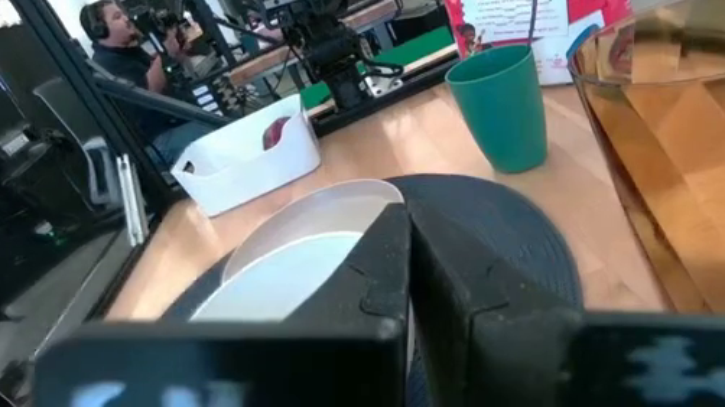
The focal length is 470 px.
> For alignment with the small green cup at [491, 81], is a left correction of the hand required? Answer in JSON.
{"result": false}
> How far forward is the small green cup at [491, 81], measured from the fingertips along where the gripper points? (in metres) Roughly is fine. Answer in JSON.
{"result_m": 0.29}
